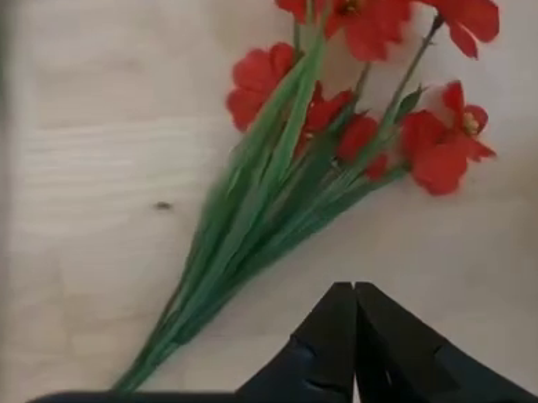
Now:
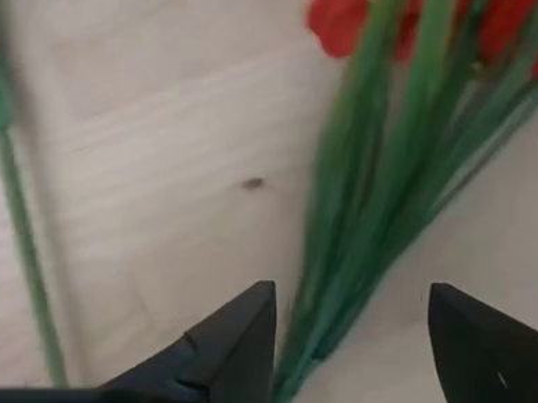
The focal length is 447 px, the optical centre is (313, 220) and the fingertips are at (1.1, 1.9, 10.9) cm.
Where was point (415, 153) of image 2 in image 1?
[274, 213]
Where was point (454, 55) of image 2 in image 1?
[317, 154]
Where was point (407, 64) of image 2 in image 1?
[276, 151]
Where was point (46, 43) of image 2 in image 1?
[31, 67]
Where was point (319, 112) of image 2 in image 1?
[221, 167]
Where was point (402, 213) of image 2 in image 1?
[259, 252]
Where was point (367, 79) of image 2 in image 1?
[254, 154]
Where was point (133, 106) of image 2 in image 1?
[84, 129]
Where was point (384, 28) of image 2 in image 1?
[269, 125]
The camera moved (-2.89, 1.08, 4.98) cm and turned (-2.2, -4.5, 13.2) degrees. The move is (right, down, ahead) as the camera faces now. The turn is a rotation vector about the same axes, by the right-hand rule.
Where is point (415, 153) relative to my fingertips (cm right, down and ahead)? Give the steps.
Same point in image 1: (274, 213)
Lens distortion: small
Without the rotation = (274, 213) rotated by (2.2, 4.5, -13.2) degrees = (306, 201)
Parallax in x = 306 - 415 = -109 px
Pixels from centre = 306 - 313 = -7 px
Depth = (focal length * move right - pixels from centre * move ahead) / parallax = (447 * (-2.89) - (-7) * 4.98) / (-109) = (-1291.83 - (-34.86)) / (-109) = -1256.97 / (-109) = 11.5 cm
Right of the camera = (x - centre x) * depth / focal length = (415 - 313) * 11.5 / 447 = 2.6 cm
Down from the camera = (y - centre y) * depth / focal length = (153 - 220) * 11.5 / 447 = -1.7 cm
Offset = (right, down, depth) - fingertips = (2.6, -1.7, 11.5) - (1.1, 1.9, 10.9) = (1.5, -3.6, 0.6) cm
Is that point where the fingertips would close? no
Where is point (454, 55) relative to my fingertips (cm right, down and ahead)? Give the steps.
Same point in image 1: (317, 154)
Lens distortion: small
Without the rotation = (317, 154) rotated by (2.2, 4.5, -13.2) degrees = (335, 133)
Parallax in x = 335 - 454 = -119 px
Pixels from centre = 335 - 313 = 22 px
Depth = (focal length * move right - pixels from centre * move ahead) / parallax = (447 * (-2.89) - 22 * 4.98) / (-119) = (-1291.83 - 109.56) / (-119) = -1401.39 / (-119) = 11.8 cm
Right of the camera = (x - centre x) * depth / focal length = (454 - 313) * 11.8 / 447 = 3.7 cm
Down from the camera = (y - centre y) * depth / focal length = (55 - 220) * 11.8 / 447 = -4.4 cm
Offset = (right, down, depth) - fingertips = (3.7, -4.4, 11.8) - (1.1, 1.9, 10.9) = (2.6, -6.3, 0.9) cm
Is that point where the fingertips would close? no
